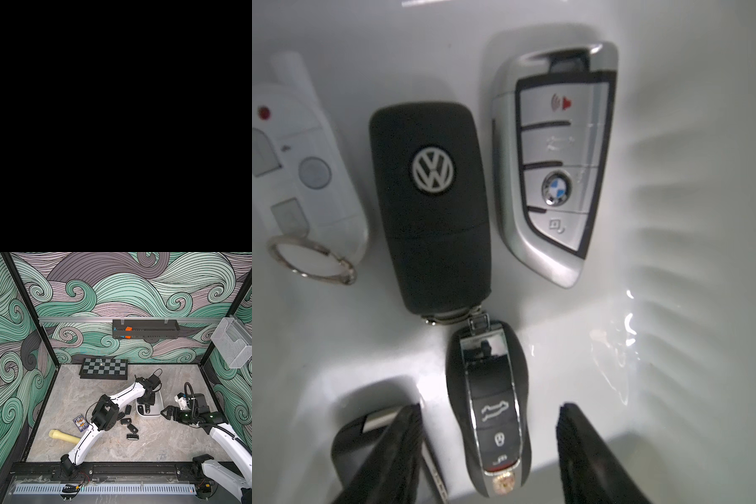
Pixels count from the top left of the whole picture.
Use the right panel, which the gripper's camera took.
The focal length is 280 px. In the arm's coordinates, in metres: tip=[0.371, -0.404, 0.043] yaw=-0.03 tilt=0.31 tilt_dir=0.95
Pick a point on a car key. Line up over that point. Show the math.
Car key: pixel (489, 419)
Spot straight below the gripper: (485, 403)
Gap right in the picture ≈ 0.001 m
Gap up in the picture ≈ -0.006 m
Picture right, in the arm's axes = (cos(yaw), sin(yaw)) = (cos(-0.03), sin(-0.03)) = (1.000, -0.030)
Picture up, in the arm's axes = (-sin(yaw), cos(yaw)) = (0.030, 1.000)
Move = gap right × picture right + gap up × picture up = 0.001 × (1.000, -0.030) + (-0.006) × (0.030, 1.000) = (0.001, -0.006) m
Target = tip + move = (0.371, -0.404) + (0.001, -0.006) = (0.372, -0.410) m
Length of the move = √(0.001² + (-0.006)²) = 0.006 m
Lined up before the move (within 0.02 m)? 0.006 < 0.02, so yes
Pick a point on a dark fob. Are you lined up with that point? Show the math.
Dark fob: pixel (359, 439)
Spot straight below the gripper: (485, 403)
Gap right in the picture ≈ -0.047 m
Gap up in the picture ≈ -0.018 m
Picture right, in the arm's axes = (cos(yaw), sin(yaw)) = (cos(-0.03), sin(-0.03)) = (1.000, -0.030)
Picture up, in the arm's axes = (-sin(yaw), cos(yaw)) = (0.030, 1.000)
Move = gap right × picture right + gap up × picture up = -0.047 × (1.000, -0.030) + (-0.018) × (0.030, 1.000) = (-0.048, -0.017) m
Target = tip + move = (0.371, -0.404) + (-0.048, -0.017) = (0.323, -0.421) m
Length of the move = √((-0.048)² + (-0.017)²) = 0.051 m
Lined up (within 0.02 m)? 0.051 ≥ 0.02, so no
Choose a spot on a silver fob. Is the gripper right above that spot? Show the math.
Silver fob: pixel (556, 166)
Spot straight below the gripper: (485, 403)
Gap right in the picture ≈ 0.026 m
Gap up in the picture ≈ 0.077 m
Picture right, in the arm's axes = (cos(yaw), sin(yaw)) = (cos(-0.03), sin(-0.03)) = (1.000, -0.030)
Picture up, in the arm's axes = (-sin(yaw), cos(yaw)) = (0.030, 1.000)
Move = gap right × picture right + gap up × picture up = 0.026 × (1.000, -0.030) + 0.077 × (0.030, 1.000) = (0.028, 0.076) m
Target = tip + move = (0.371, -0.404) + (0.028, 0.076) = (0.399, -0.328) m
Length of the move = √(0.028² + 0.076²) = 0.081 m
Lined up (within 0.02 m)? 0.081 ≥ 0.02, so no
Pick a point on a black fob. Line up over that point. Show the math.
Black fob: pixel (434, 208)
Spot straight below the gripper: (485, 403)
Gap right in the picture ≈ -0.015 m
Gap up in the picture ≈ 0.065 m
Picture right, in the arm's axes = (cos(yaw), sin(yaw)) = (cos(-0.03), sin(-0.03)) = (1.000, -0.030)
Picture up, in the arm's axes = (-sin(yaw), cos(yaw)) = (0.030, 1.000)
Move = gap right × picture right + gap up × picture up = -0.015 × (1.000, -0.030) + 0.065 × (0.030, 1.000) = (-0.013, 0.065) m
Target = tip + move = (0.371, -0.404) + (-0.013, 0.065) = (0.358, -0.339) m
Length of the move = √((-0.013)² + 0.065²) = 0.066 m
Lined up before the move (within 0.02 m)? 0.066 ≥ 0.02, so no
